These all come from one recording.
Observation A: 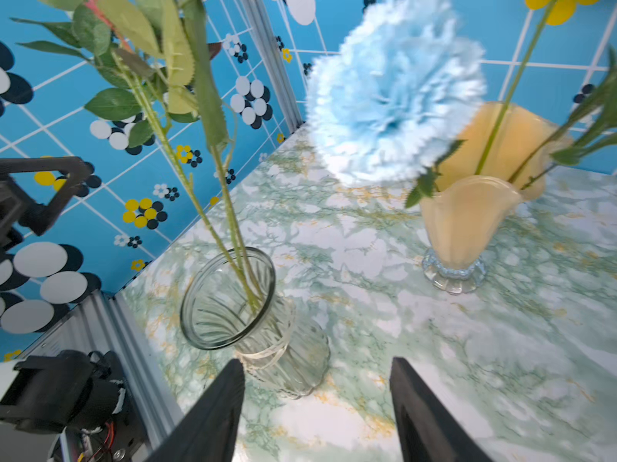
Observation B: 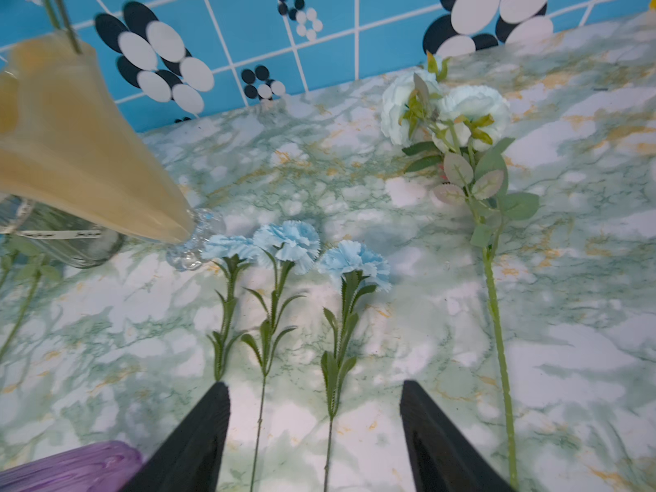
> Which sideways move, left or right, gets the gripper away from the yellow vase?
Right
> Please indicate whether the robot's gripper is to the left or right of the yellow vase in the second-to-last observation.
Left
